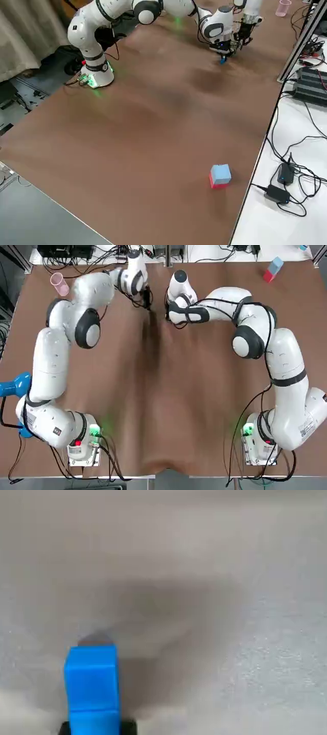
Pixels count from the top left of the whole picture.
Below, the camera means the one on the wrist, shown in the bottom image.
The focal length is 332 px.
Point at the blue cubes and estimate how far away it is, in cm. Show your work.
Location: (93, 688)
Edge pixels: (68, 718), (119, 714)
Span in the image = √((119 - 68)² + (718 - 714)²) = 51 px
Actual span ≈ 2.0 cm
Depth = focal length × actual span / span in the image = 332 × 2.0 / 51 = 13.0 cm
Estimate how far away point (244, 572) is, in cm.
12.6
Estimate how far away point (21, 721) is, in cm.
15.8
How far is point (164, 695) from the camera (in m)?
0.146
